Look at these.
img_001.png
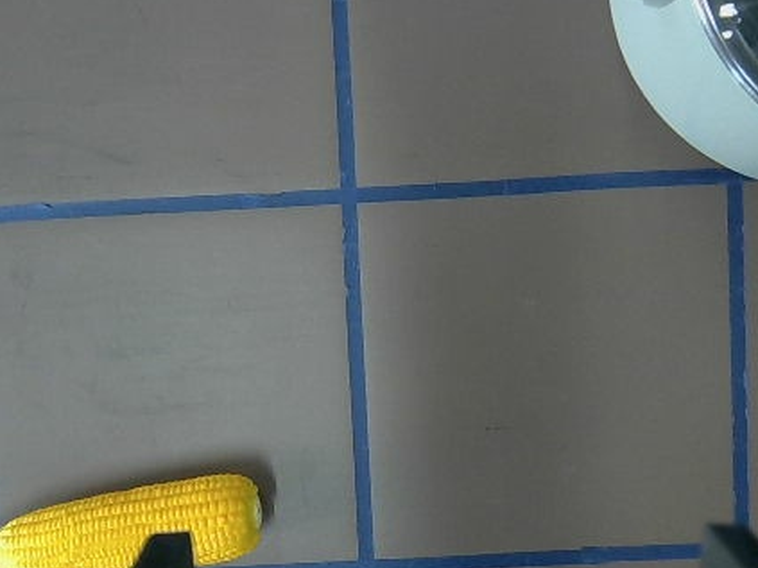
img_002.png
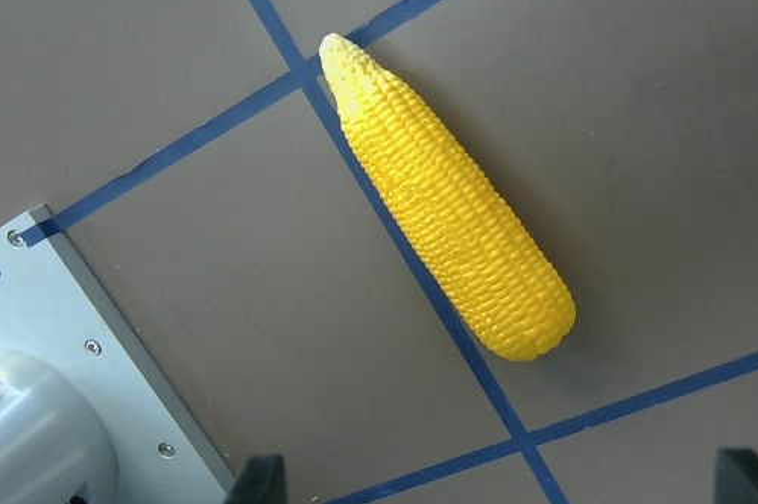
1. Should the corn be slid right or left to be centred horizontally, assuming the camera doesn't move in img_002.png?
left
